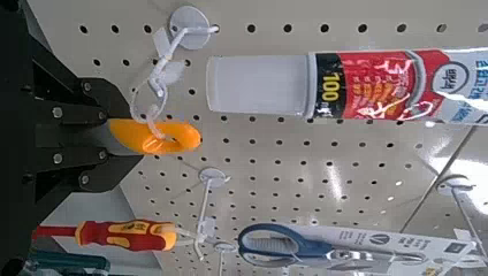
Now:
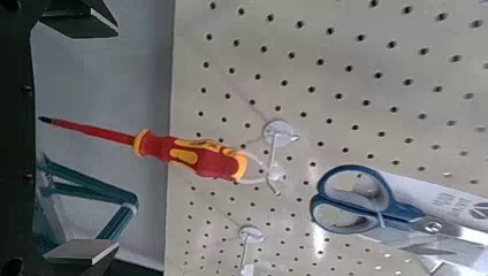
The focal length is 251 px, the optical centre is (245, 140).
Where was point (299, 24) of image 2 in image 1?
[193, 91]
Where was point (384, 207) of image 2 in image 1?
[297, 250]
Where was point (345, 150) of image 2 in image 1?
[278, 178]
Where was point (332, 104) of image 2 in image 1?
[249, 148]
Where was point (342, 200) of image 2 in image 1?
[262, 250]
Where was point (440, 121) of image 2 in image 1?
[352, 145]
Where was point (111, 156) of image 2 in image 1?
[88, 206]
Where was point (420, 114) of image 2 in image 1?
[332, 142]
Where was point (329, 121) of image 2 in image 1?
[253, 160]
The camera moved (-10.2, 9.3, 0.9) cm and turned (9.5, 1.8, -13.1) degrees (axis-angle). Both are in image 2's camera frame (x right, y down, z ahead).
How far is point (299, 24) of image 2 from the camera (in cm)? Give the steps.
Match in image 1: (193, 91)
Lens distortion: small
Without the rotation = (193, 91) rotated by (-9.5, -1.8, 13.1) degrees = (194, 122)
Shift in x = 194 - 299 = -105 px
Pixels from centre = 194 - 245 = -51 px
Depth = (focal length · move right - pixels from centre · move ahead) / shift = (251 · (-10.2) - (-51) · 0.9) / (-105) = (-2560.2 - (-45.9)) / (-105) = -2514.3 / (-105) = 23.9 cm
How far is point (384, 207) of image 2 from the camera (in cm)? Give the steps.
Match in image 1: (297, 250)
Lens distortion: small
Without the rotation = (297, 250) rotated by (-9.5, -1.8, 13.1) degrees = (260, 312)
Shift in x = 260 - 384 = -124 px
Pixels from centre = 260 - 245 = 15 px
Depth = (focal length · move right - pixels from centre · move ahead) / shift = (251 · (-10.2) - 15 · 0.9) / (-124) = (-2560.2 - 13.5) / (-124) = -2573.7 / (-124) = 20.8 cm
